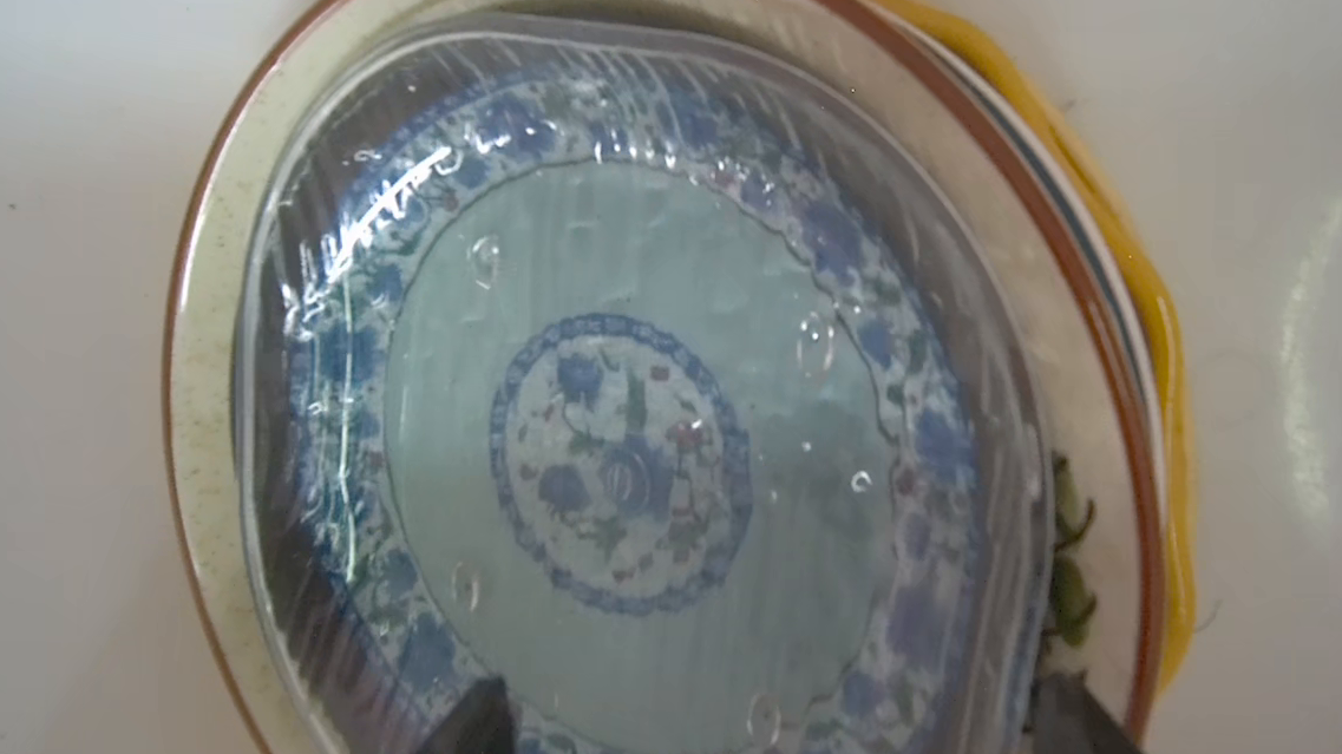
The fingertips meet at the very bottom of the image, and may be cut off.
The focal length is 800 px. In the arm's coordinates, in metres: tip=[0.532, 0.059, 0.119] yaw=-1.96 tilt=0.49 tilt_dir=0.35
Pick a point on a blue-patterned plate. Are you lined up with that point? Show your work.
Blue-patterned plate: at (610, 461)
Going straight down, the gripper lands at: (848, 557)
Offset right in the image ≈ -0.046 m
Offset up in the image ≈ 0.010 m
Image right, in the arm's axes = (cos(yaw), sin(yaw)) = (cos(-1.96), sin(-1.96)) = (-0.379, -0.925)
Image up, in the arm's axes = (-sin(yaw), cos(yaw)) = (0.925, -0.379)
Move = offset right · image right + offset up · image up = -0.046 · (-0.379, -0.925) + 0.010 · (0.925, -0.379) = (0.027, 0.039) m
Goal = tip + move = (0.532, 0.059) + (0.027, 0.039) = (0.559, 0.098) m
Length of the move = √(0.027² + 0.039²) = 0.047 m
Lined up (within 0.02 m)? 0.047 ≥ 0.02, so no
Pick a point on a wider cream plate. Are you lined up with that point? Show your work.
Wider cream plate: at (204, 438)
Going straight down, the gripper lands at: (848, 557)
Offset right in the image ≈ -0.128 m
Offset up in the image ≈ 0.011 m
Image right, in the arm's axes = (cos(yaw), sin(yaw)) = (cos(-1.96), sin(-1.96)) = (-0.379, -0.925)
Image up, in the arm's axes = (-sin(yaw), cos(yaw)) = (0.925, -0.379)
Move = offset right · image right + offset up · image up = -0.128 · (-0.379, -0.925) + 0.011 · (0.925, -0.379) = (0.059, 0.114) m
Goal = tip + move = (0.532, 0.059) + (0.059, 0.114) = (0.591, 0.173) m
Length of the move = √(0.059² + 0.114²) = 0.128 m
Lined up (within 0.02 m)? 0.128 ≥ 0.02, so no
